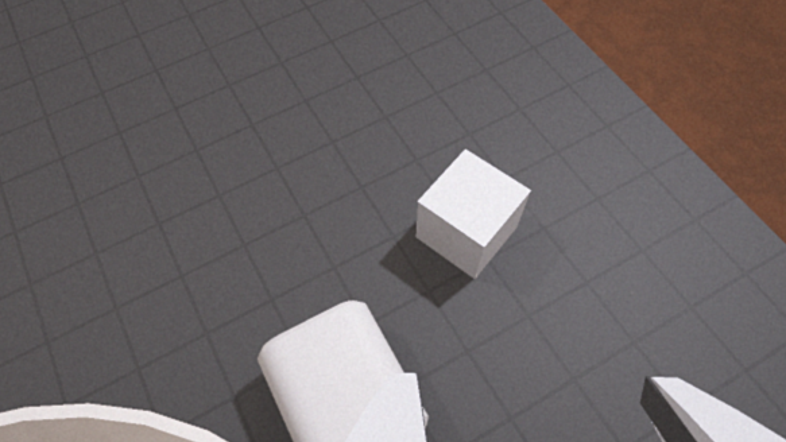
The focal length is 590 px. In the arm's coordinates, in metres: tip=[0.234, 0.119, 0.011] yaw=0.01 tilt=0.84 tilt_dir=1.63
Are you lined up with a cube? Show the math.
Cube: pixel (469, 213)
Going straight down, the gripper lands at: (483, 440)
Error right in the picture ≈ -0.003 m
Error up in the picture ≈ 0.066 m
Picture right, in the arm's axes = (cos(yaw), sin(yaw)) = (cos(0.01), sin(0.01)) = (1.000, 0.010)
Picture up, in the arm's axes = (-sin(yaw), cos(yaw)) = (-0.010, 1.000)
Move = error right × picture right + error up × picture up = -0.003 × (1.000, 0.010) + 0.066 × (-0.010, 1.000) = (-0.004, 0.066) m
Target = tip + move = (0.234, 0.119) + (-0.004, 0.066) = (0.230, 0.185) m
Length of the move = √((-0.004)² + 0.066²) = 0.066 m
Lined up (within 0.02 m)? 0.066 ≥ 0.02, so no
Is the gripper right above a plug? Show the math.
Plug: pixel (326, 377)
Going straight down, the gripper lands at: (483, 440)
Error right in the picture ≈ -0.047 m
Error up in the picture ≈ 0.012 m
Picture right, in the arm's axes = (cos(yaw), sin(yaw)) = (cos(0.01), sin(0.01)) = (1.000, 0.010)
Picture up, in the arm's axes = (-sin(yaw), cos(yaw)) = (-0.010, 1.000)
Move = error right × picture right + error up × picture up = -0.047 × (1.000, 0.010) + 0.012 × (-0.010, 1.000) = (-0.047, 0.012) m
Target = tip + move = (0.234, 0.119) + (-0.047, 0.012) = (0.187, 0.131) m
Length of the move = √((-0.047)² + 0.012²) = 0.049 m
Lined up (within 0.02 m)? 0.049 ≥ 0.02, so no
